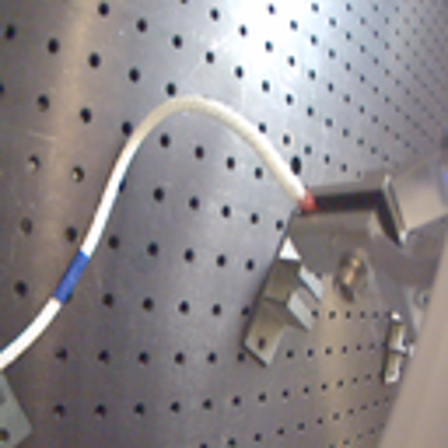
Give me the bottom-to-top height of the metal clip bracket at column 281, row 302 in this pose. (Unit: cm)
2.8 centimeters
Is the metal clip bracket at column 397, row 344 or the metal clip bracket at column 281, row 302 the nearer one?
the metal clip bracket at column 281, row 302
